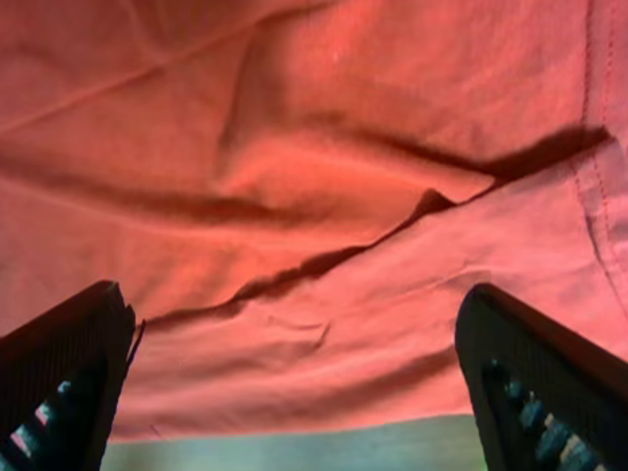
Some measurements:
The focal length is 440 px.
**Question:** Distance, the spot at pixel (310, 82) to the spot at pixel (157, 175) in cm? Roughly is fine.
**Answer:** About 9 cm

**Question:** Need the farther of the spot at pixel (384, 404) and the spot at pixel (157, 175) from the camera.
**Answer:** The spot at pixel (384, 404)

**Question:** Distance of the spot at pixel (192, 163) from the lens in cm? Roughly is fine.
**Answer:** About 20 cm

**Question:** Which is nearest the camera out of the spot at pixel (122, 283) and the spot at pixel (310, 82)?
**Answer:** The spot at pixel (310, 82)

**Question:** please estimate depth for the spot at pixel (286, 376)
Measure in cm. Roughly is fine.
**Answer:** About 27 cm

